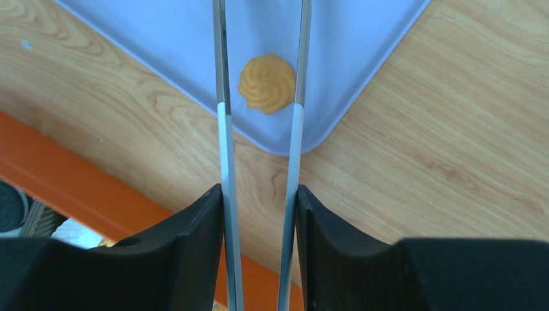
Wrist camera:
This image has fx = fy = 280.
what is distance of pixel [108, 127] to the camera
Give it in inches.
8.9 inches.
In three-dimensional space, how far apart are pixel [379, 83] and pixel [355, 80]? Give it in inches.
0.7 inches.
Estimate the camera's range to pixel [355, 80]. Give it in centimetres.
19.9 centimetres.
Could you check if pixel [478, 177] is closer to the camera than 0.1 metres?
No.
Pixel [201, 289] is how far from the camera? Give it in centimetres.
8.9 centimetres.
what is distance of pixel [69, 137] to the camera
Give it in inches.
9.0 inches.
